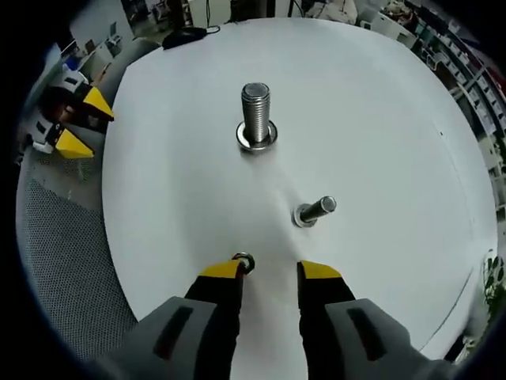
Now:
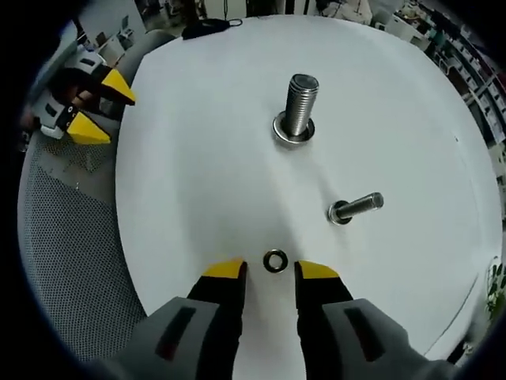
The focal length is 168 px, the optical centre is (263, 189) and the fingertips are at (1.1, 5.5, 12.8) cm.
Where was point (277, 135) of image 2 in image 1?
[240, 143]
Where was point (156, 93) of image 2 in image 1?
[137, 105]
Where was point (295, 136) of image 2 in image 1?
[259, 142]
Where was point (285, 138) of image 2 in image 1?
[247, 146]
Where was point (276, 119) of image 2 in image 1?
[239, 128]
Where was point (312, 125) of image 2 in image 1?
[275, 130]
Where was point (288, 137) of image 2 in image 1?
[251, 144]
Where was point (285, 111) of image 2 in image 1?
[244, 120]
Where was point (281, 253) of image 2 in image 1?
[249, 256]
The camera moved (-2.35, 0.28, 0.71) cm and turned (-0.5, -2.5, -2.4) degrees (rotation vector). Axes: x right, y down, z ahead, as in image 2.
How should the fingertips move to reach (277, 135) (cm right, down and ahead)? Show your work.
Same point in image 1: (240, 143)
Lens distortion: small
Without the rotation = (240, 143) rotated by (0.5, 2.5, 2.4) degrees = (249, 141)
Disparity in x = 249 − 277 = -28 px
Pixels from centre = 249 − 263 = -14 px
Depth = (focal length × move right − pixels from centre × move ahead) ÷ disparity = (168 × (-2.35) − (-14) × 0.71) ÷ (-28) = (-394.8 − (-9.94)) ÷ (-28) = -384.86 ÷ (-28) = 13.7 cm
Right of the camera ≈ 1.2 cm
Down from the camera ≈ -4.6 cm
From the fingertips = (right, down, depth) − fingertips = (1.2, -4.6, 13.7) − (1.1, 5.5, 12.8) = (0.1, -10.1, 0.9) cm
If I closed now, would that point be between the fingertips? no
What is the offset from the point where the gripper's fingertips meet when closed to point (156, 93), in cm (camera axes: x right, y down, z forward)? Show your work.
Same point in image 1: (137, 105)
Lens distortion: too large to triangulate
Depth by eye ≈ 18.1 cm
Right of the camera ≈ -16.1 cm
Down from the camera ≈ -14.3 cm
From the fingertips = (right, down, depth) − fingertips = (-16.1, -14.3, 18.1) − (1.1, 5.5, 12.8) = (-17.2, -19.8, 5.3) cm
If I closed now, would that point be between the fingertips? no
